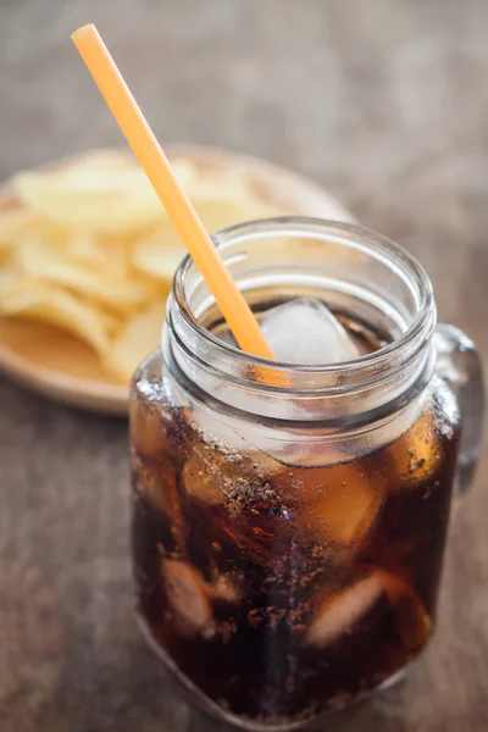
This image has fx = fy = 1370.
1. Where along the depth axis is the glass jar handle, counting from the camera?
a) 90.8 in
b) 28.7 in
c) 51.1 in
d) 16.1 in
d) 16.1 in
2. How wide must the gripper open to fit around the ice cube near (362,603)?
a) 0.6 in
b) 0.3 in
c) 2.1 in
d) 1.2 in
d) 1.2 in
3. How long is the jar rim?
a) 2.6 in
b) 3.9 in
a) 2.6 in
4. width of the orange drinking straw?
0.2 in
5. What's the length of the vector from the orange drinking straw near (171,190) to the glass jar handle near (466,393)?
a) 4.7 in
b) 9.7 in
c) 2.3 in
a) 4.7 in
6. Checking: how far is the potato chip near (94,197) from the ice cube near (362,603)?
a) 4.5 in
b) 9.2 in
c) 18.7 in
b) 9.2 in
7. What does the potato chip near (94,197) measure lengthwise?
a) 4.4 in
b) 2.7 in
b) 2.7 in
